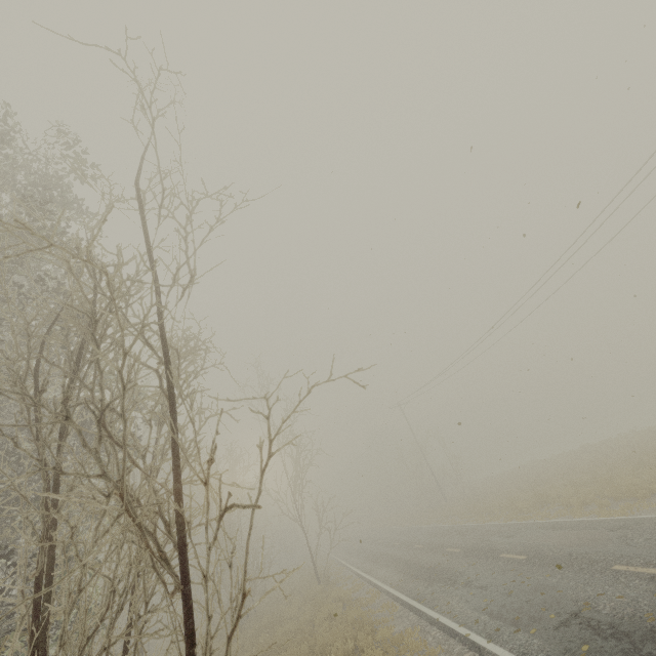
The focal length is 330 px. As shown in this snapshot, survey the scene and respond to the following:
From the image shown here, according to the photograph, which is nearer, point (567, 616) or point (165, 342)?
point (165, 342)

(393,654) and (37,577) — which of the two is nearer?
(37,577)

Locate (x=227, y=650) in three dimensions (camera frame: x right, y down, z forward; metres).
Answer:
(-0.86, 2.76, 2.80)

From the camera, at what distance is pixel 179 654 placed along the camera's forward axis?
3195 mm

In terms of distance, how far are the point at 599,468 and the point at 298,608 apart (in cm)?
1908

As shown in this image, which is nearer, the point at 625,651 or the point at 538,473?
the point at 625,651

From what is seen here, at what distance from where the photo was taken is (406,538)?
80.6ft

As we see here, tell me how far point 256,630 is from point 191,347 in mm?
15724

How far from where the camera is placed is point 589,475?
1886 cm

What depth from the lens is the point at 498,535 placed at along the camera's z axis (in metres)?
15.0

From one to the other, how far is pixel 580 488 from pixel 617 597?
12083 mm

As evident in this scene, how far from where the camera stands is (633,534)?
933 centimetres

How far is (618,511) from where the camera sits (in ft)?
40.1

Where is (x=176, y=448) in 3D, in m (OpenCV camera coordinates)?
(-1.86, 1.48, 4.03)

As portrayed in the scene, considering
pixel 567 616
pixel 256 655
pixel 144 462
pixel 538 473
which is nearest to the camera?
pixel 256 655

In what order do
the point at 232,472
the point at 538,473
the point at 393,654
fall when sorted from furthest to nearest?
the point at 538,473, the point at 232,472, the point at 393,654

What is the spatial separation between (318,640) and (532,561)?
744 centimetres

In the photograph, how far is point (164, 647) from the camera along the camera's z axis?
22.5 meters

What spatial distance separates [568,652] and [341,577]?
64.6 ft

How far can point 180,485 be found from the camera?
384cm

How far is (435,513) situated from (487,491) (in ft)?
19.2
